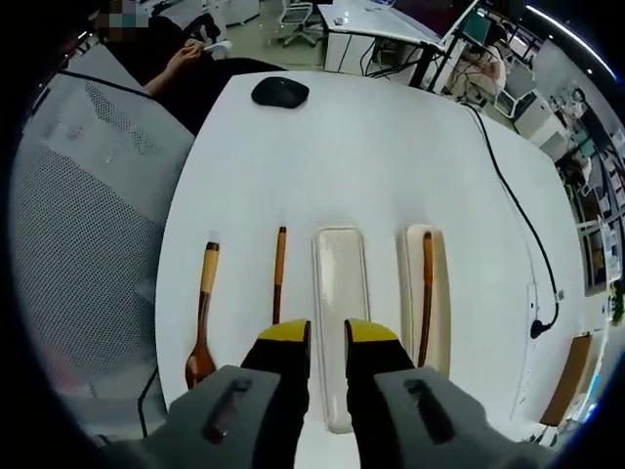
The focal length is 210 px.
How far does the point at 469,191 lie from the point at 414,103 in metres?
0.217

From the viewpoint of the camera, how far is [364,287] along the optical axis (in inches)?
8.29

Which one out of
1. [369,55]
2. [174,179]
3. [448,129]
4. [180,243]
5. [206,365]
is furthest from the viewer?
[369,55]

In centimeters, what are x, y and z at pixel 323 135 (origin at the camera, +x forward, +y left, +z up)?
(27.9, 0.0, 13.6)

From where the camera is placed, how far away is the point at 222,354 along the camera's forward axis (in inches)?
6.77

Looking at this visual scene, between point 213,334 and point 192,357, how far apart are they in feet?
0.126

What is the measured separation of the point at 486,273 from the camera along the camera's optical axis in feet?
0.746

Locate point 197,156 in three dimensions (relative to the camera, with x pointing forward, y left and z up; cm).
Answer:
(25.2, 18.7, 10.7)

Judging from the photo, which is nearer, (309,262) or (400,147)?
(309,262)

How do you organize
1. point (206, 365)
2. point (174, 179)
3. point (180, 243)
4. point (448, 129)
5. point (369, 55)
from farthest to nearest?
point (369, 55) → point (448, 129) → point (174, 179) → point (180, 243) → point (206, 365)

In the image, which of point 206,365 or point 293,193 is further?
point 293,193

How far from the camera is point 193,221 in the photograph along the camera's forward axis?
0.220 m

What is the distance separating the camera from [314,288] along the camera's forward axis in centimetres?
20.7

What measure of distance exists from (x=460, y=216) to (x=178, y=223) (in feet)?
1.270

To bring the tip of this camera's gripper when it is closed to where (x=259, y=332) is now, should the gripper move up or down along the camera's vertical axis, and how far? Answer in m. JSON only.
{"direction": "down", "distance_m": 0.052}

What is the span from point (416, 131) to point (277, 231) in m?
0.284

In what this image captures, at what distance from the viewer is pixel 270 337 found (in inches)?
3.46

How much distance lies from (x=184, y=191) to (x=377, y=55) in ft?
7.811

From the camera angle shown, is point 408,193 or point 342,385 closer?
point 342,385

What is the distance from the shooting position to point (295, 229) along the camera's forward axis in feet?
0.747

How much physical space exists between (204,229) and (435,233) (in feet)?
0.909

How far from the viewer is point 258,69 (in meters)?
0.606

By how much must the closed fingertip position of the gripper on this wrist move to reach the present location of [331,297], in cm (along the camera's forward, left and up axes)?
(7.7, 0.3, -1.5)

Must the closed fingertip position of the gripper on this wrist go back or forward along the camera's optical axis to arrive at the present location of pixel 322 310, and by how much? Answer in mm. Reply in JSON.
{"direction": "forward", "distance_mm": 72}

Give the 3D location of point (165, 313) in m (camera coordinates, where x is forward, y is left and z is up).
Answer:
(0.177, 0.188, -0.100)

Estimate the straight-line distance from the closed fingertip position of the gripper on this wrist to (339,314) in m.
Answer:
0.079

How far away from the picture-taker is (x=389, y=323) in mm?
199
